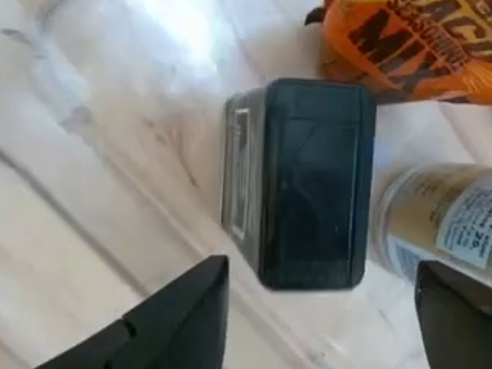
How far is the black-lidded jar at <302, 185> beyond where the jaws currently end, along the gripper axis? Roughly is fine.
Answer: 0.03 m
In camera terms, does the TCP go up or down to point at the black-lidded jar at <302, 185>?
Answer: up
